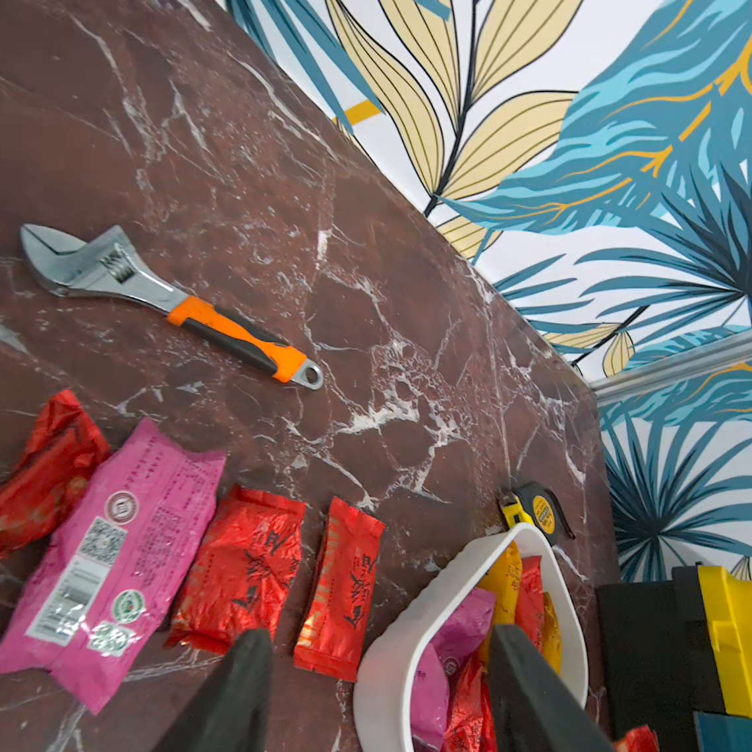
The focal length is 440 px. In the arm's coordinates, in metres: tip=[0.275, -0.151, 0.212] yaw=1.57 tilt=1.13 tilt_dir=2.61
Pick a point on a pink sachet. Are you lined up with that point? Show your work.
Pink sachet: at (101, 588)
Going straight down, the gripper lands at: (106, 627)
Gap right in the image ≈ -0.006 m
Gap up in the image ≈ 0.016 m
Image right, in the arm's axes = (cos(yaw), sin(yaw)) = (cos(1.57), sin(1.57)) = (0.001, 1.000)
Image up, in the arm's axes = (-sin(yaw), cos(yaw)) = (-1.000, 0.001)
Move = gap right × image right + gap up × image up = -0.006 × (0.001, 1.000) + 0.016 × (-1.000, 0.001) = (-0.016, -0.006) m
New position = tip + move = (0.275, -0.151) + (-0.016, -0.006) = (0.259, -0.157) m
Length of the move = √((-0.016)² + (-0.006)²) = 0.017 m
Lined up (within 0.02 m)? 0.017 < 0.02, so yes
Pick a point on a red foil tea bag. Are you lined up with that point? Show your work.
Red foil tea bag: at (334, 630)
Going straight down, the gripper lands at: (106, 627)
Gap right in the image ≈ 0.147 m
Gap up in the image ≈ -0.005 m
Image right, in the arm's axes = (cos(yaw), sin(yaw)) = (cos(1.57), sin(1.57)) = (0.001, 1.000)
Image up, in the arm's axes = (-sin(yaw), cos(yaw)) = (-1.000, 0.001)
Move = gap right × image right + gap up × image up = 0.147 × (0.001, 1.000) + (-0.005) × (-1.000, 0.001) = (0.005, 0.147) m
New position = tip + move = (0.275, -0.151) + (0.005, 0.147) = (0.280, -0.004) m
Length of the move = √(0.005² + 0.147²) = 0.147 m
Lined up (within 0.02 m)? 0.147 ≥ 0.02, so no
